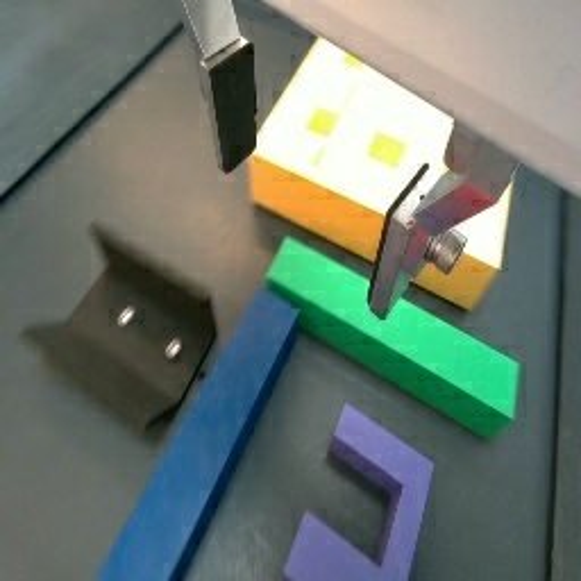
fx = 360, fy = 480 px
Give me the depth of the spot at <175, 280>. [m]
0.276 m
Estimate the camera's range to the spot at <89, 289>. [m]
0.319 m
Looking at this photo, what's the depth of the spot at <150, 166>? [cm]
39.7 cm
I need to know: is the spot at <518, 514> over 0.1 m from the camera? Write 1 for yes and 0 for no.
1
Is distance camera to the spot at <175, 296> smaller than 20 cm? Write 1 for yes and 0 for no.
0
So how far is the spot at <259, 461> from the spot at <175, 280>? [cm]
12.3 cm
